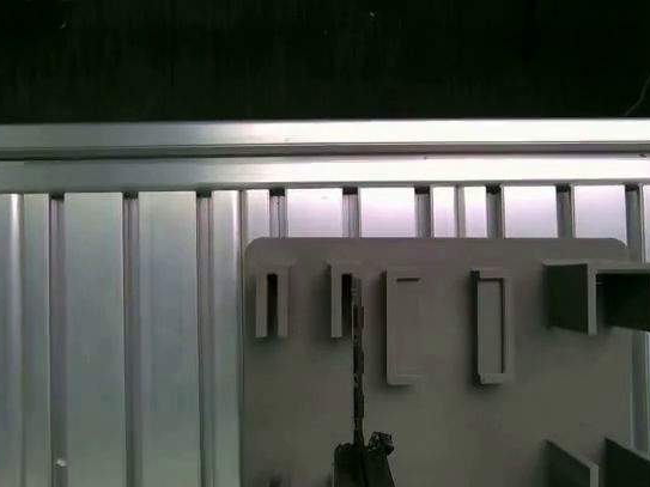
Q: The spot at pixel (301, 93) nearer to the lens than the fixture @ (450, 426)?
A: no
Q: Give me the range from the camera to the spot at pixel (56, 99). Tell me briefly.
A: It's 1.073 metres away.
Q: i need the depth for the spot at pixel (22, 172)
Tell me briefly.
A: The depth is 0.255 metres.
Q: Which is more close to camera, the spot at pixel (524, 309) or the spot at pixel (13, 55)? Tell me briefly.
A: The spot at pixel (524, 309) sits closer.
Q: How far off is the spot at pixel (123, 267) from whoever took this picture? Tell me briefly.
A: 0.254 metres from the camera.
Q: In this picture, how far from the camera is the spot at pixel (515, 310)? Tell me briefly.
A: I'd estimate 0.251 metres.
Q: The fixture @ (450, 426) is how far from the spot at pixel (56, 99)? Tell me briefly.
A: About 1.143 metres apart.
